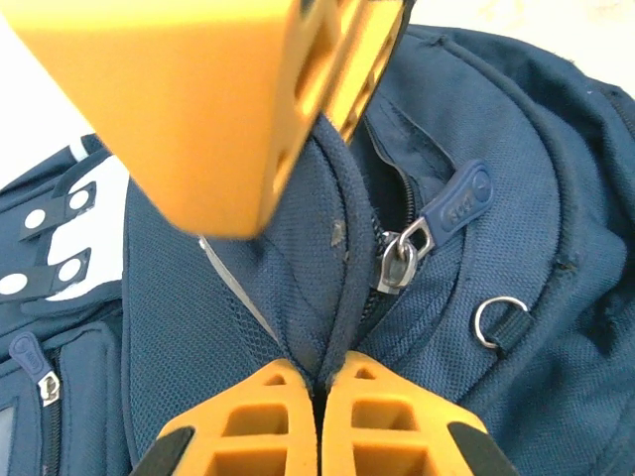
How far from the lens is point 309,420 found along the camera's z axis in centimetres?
6.4

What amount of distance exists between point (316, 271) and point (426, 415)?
0.03 meters

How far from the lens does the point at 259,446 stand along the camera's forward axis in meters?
0.06

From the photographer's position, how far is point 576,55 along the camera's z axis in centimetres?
29.1

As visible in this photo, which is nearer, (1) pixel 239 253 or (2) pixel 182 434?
(2) pixel 182 434

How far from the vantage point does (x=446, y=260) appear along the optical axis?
0.11 m

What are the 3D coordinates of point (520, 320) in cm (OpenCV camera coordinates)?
(5.8, 2.3, 10.8)

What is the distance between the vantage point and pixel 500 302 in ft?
0.36

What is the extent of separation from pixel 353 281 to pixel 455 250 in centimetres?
4.9

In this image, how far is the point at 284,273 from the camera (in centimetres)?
8.7

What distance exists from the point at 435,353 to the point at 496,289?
1.05 inches

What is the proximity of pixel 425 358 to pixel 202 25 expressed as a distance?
95 mm

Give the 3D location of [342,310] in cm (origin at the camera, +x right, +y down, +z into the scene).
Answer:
(0.6, 1.5, 8.0)

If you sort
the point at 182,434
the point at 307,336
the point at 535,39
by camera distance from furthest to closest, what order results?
the point at 535,39, the point at 307,336, the point at 182,434

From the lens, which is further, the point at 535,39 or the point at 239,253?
the point at 535,39

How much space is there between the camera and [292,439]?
0.06m

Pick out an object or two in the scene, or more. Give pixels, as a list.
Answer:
- backpack (556, 178)

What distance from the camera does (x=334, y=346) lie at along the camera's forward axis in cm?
8.1
